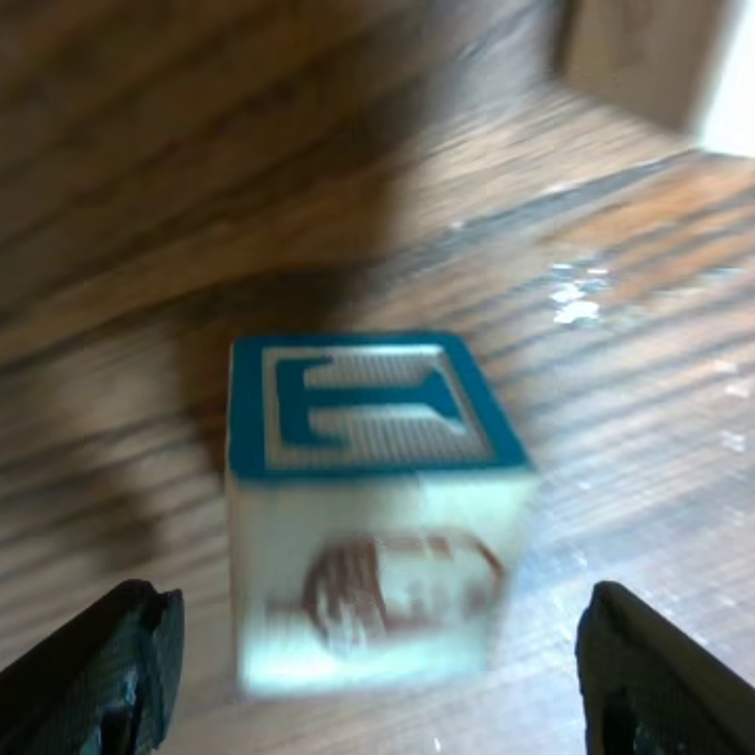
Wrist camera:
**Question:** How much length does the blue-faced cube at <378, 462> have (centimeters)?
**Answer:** 4.2 cm

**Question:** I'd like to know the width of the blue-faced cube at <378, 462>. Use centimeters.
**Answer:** 2.8 cm

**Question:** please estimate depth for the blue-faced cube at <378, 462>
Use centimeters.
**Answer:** 6.7 cm

